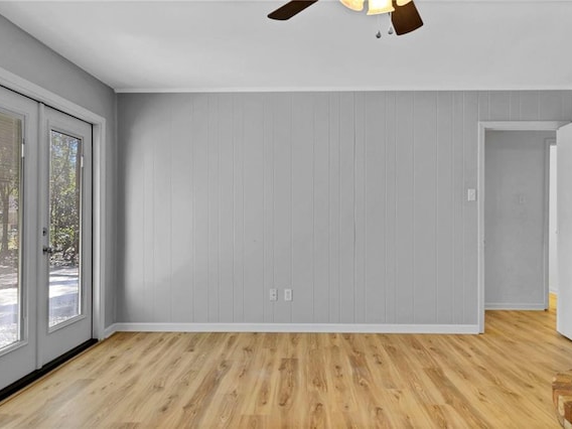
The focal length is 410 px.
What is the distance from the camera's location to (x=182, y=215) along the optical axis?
439 cm

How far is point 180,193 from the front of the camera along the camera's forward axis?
4.39 m

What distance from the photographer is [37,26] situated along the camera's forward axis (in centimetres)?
292

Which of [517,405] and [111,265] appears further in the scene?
[111,265]

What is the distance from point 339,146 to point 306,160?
15.1 inches

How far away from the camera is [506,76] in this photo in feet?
12.8

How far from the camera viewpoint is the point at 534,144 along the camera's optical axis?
5280 millimetres

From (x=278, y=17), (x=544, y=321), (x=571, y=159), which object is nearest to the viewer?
(x=278, y=17)

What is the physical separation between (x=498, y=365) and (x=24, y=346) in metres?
3.71

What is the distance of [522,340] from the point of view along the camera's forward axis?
3985mm

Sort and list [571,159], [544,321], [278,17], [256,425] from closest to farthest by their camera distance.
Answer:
1. [278,17]
2. [256,425]
3. [571,159]
4. [544,321]

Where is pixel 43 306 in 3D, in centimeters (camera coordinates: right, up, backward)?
(-192, -73, -328)

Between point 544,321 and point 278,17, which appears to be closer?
point 278,17

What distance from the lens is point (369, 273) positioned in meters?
4.30

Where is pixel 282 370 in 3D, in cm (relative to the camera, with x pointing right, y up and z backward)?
(-3, -124, -325)

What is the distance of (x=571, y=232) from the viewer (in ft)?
12.7

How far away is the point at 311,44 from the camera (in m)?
3.22

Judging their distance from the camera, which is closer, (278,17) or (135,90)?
(278,17)

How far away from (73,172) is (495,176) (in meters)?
4.97

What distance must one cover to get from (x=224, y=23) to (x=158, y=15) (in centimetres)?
44

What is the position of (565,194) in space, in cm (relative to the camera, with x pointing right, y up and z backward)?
(276, 19, -398)

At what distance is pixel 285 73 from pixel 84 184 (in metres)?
2.21

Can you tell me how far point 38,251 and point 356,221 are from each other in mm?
2898
